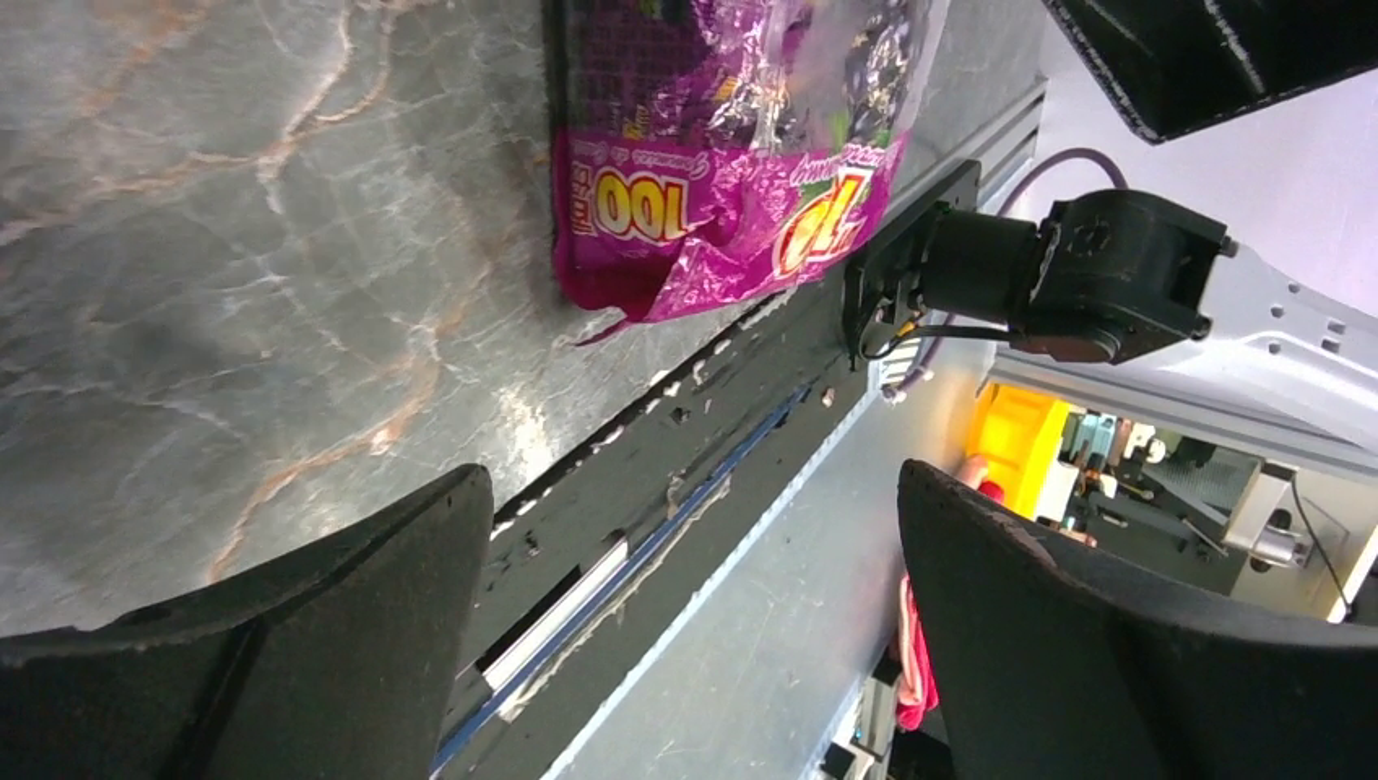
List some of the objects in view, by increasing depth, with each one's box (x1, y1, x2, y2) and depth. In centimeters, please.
purple plastic snack bag: [554, 0, 947, 322]; 15.8 cm
yellow plastic bin: [965, 384, 1071, 520]; 77.8 cm

